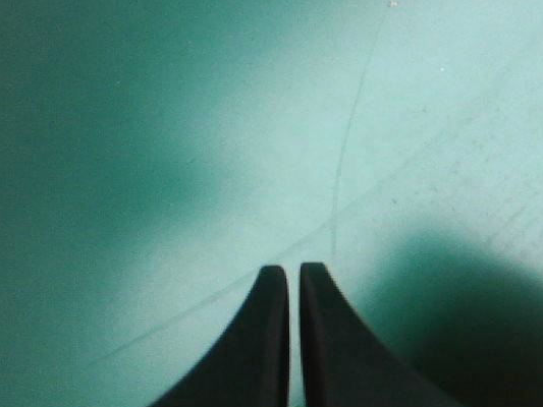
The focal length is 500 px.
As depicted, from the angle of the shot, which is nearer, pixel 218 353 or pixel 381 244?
pixel 218 353

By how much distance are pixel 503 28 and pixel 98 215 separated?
0.23 metres

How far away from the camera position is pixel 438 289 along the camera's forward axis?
0.931 feet

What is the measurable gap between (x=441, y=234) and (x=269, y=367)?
224 mm

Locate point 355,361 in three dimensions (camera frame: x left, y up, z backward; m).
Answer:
(-0.013, -0.024, -0.078)

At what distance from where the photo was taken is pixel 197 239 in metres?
0.25

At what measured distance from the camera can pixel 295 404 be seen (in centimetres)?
27.1

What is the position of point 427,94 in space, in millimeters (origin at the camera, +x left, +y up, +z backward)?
(-83, 59, -265)

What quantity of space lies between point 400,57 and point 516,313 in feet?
0.54

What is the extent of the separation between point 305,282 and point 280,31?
0.552 feet

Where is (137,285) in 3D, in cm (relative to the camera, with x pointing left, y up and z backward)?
(6.3, -3.8, -24.2)

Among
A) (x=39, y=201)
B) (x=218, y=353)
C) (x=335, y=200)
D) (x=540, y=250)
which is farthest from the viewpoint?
(x=540, y=250)

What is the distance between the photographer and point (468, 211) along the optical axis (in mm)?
281

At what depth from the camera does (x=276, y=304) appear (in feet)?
0.32

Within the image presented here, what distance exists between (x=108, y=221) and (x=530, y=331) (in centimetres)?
24.8

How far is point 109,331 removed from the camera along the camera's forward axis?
0.24 metres

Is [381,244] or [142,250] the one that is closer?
[142,250]

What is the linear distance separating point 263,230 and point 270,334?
6.57 inches

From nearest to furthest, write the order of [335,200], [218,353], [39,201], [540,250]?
[218,353], [39,201], [335,200], [540,250]

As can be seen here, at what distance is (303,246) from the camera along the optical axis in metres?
0.26

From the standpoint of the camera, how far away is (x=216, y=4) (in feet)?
0.76

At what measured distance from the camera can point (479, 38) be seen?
0.876ft
